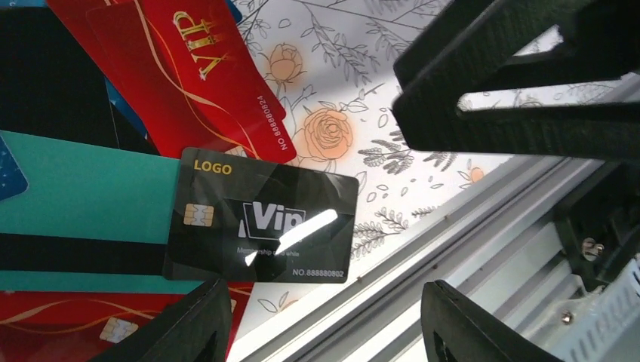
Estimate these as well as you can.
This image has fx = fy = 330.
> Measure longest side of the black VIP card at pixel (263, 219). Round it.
8 centimetres or so.
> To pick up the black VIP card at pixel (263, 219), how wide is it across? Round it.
Close to 5 centimetres.
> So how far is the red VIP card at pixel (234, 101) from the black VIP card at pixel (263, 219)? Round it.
I get 5 centimetres.
